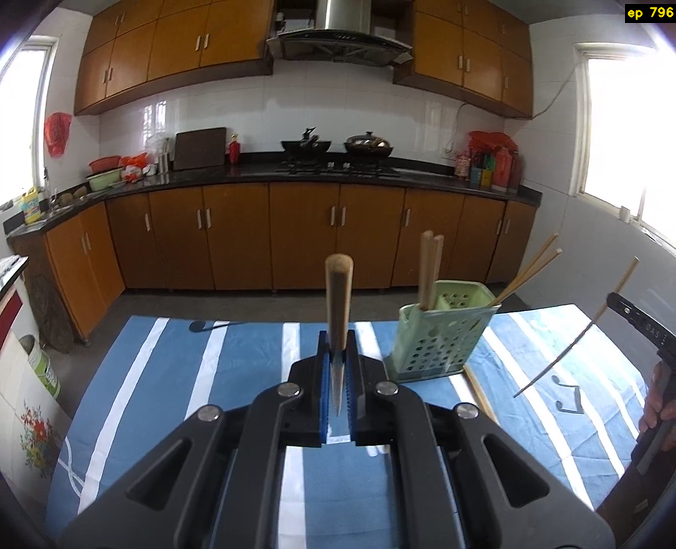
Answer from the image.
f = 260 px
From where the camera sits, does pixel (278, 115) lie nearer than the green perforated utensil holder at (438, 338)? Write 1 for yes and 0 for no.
0
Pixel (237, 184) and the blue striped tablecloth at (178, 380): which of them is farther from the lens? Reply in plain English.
Pixel (237, 184), by depth.
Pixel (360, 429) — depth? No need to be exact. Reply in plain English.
Around 7cm.
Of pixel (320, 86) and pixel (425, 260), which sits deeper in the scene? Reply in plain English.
Looks like pixel (320, 86).
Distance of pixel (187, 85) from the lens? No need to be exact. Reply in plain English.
Looks like 131cm.
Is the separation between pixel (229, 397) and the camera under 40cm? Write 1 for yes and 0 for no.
1
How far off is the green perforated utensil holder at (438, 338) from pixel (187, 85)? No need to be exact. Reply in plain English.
It's about 220cm.
